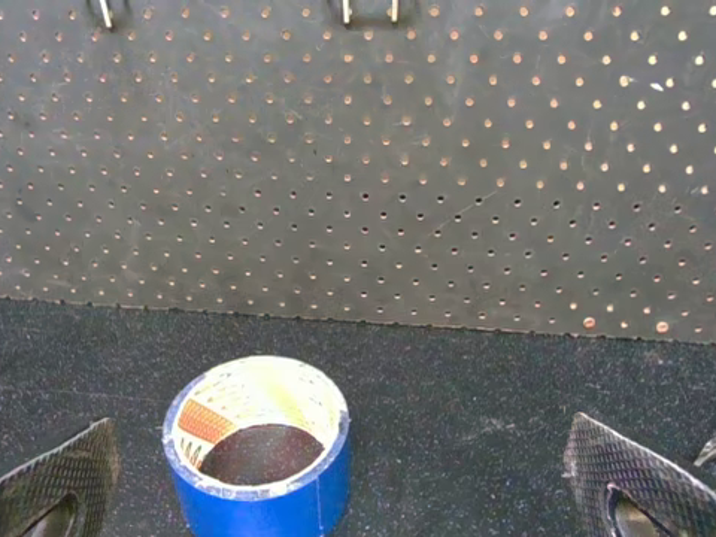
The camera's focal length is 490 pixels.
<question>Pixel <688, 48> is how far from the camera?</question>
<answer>About 28.1 centimeters from the camera.</answer>
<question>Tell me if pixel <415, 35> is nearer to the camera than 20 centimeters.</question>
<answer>No</answer>
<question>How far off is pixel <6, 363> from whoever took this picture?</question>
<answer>About 34.0 centimeters from the camera.</answer>
